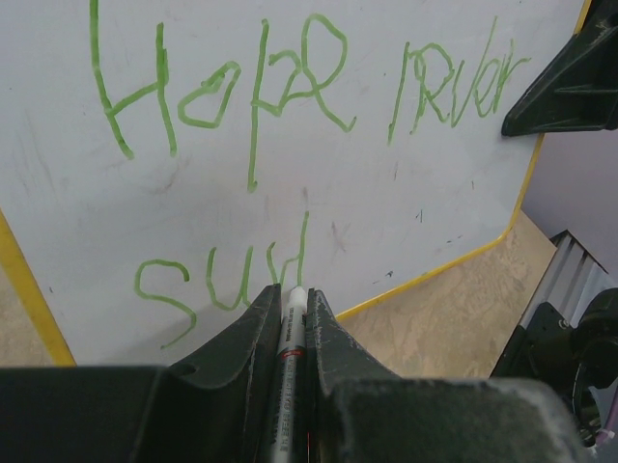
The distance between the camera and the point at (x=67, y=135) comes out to 10.7 centimetres.
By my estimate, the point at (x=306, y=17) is 13.0 centimetres from the camera.
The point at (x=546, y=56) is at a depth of 21.7 centimetres.
